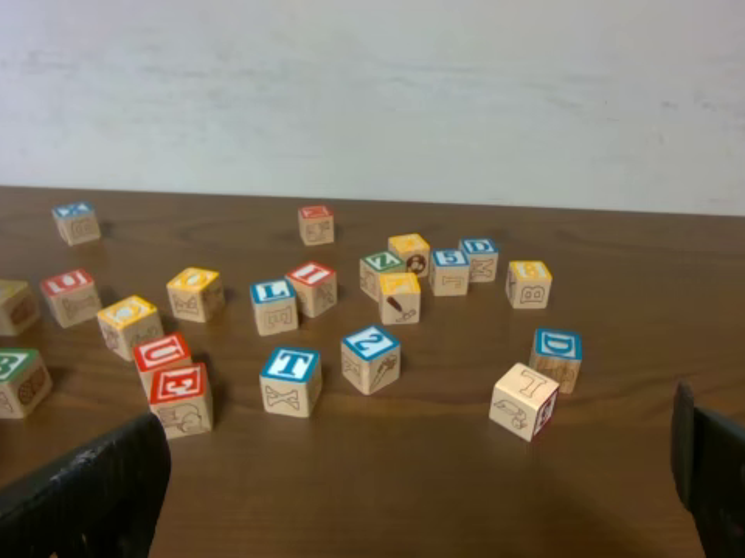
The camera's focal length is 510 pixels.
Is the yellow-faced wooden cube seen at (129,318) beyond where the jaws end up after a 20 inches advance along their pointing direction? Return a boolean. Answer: False
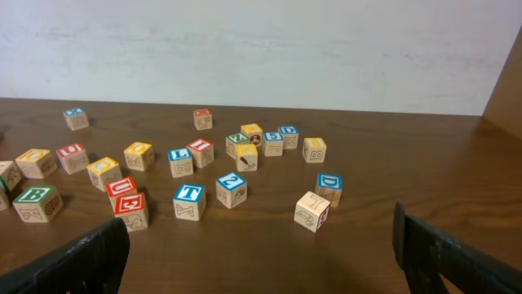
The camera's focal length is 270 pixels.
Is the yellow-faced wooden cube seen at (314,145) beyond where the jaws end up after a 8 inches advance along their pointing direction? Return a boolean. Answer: True
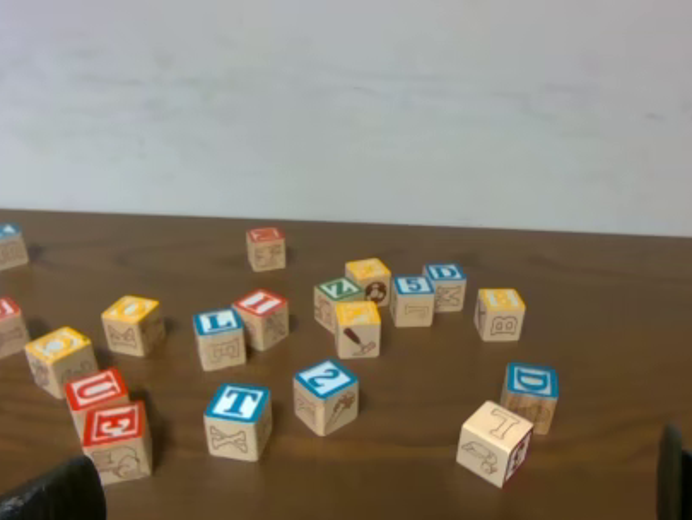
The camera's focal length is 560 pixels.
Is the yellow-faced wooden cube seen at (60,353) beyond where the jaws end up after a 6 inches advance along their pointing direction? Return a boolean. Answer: True
